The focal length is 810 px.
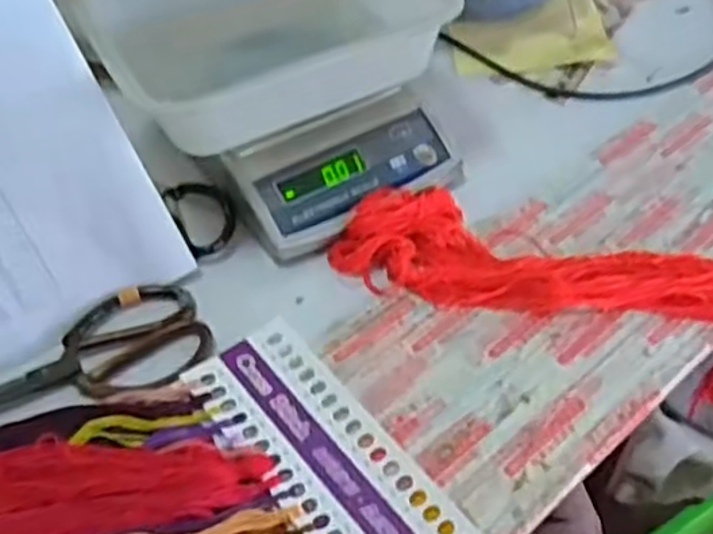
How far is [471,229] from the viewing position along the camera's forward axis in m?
0.686

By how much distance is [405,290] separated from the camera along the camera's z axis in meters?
0.639

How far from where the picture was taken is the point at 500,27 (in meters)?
0.868

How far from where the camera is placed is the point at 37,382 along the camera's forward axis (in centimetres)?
59.0

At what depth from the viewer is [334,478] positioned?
0.530m

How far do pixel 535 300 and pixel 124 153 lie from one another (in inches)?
13.17

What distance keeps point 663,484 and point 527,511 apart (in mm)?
681

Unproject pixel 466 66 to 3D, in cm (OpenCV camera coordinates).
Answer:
(11.3, -20.5, 82.9)

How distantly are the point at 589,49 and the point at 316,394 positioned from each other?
1.616 feet

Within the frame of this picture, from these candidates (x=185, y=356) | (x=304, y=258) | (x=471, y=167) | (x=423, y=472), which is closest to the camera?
(x=423, y=472)

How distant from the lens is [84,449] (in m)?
0.532

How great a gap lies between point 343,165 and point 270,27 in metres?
0.137

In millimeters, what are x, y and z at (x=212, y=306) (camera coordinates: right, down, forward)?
(-111, 31, 635)

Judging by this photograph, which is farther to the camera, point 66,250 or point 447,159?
point 447,159

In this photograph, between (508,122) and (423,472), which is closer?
(423,472)

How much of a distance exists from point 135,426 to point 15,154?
0.226 metres

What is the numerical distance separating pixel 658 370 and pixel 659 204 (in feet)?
0.598

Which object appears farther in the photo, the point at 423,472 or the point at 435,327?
the point at 435,327

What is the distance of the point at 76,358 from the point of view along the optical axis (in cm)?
60.4

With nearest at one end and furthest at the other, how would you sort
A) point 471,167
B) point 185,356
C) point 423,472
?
point 423,472
point 185,356
point 471,167

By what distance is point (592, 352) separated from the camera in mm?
591

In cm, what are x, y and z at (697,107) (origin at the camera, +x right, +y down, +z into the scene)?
(33.3, -15.6, 77.6)

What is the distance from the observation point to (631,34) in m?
0.862
